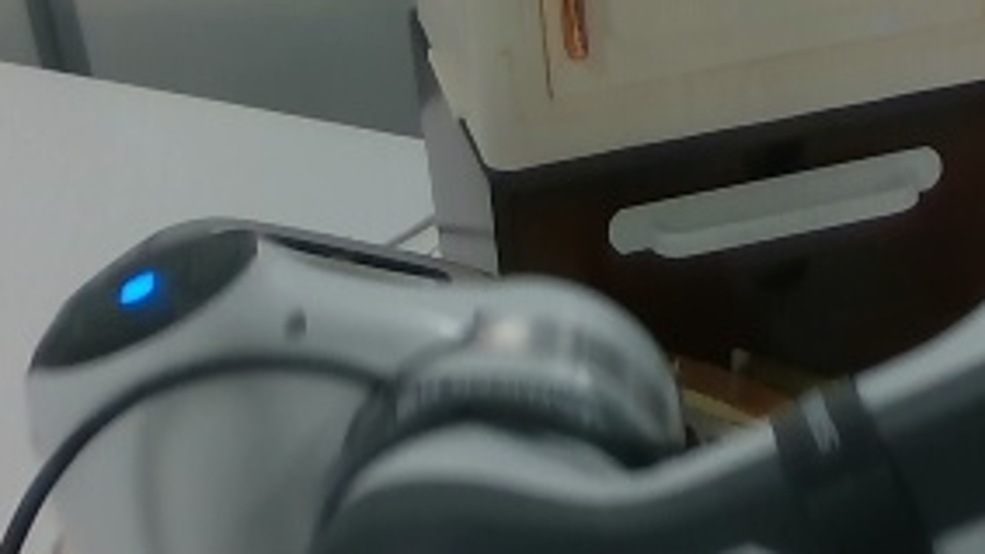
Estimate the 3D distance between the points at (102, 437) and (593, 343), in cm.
13.1
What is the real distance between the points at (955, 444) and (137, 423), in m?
0.214
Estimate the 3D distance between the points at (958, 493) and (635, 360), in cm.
12.4
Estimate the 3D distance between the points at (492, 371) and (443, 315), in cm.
3.1
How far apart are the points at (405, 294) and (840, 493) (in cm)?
15.2
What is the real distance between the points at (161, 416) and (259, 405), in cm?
2.6
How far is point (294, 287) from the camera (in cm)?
56.4
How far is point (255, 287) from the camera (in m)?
0.558
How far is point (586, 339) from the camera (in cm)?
56.7
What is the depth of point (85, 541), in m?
0.579
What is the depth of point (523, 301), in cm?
57.9
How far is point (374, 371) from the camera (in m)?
0.570
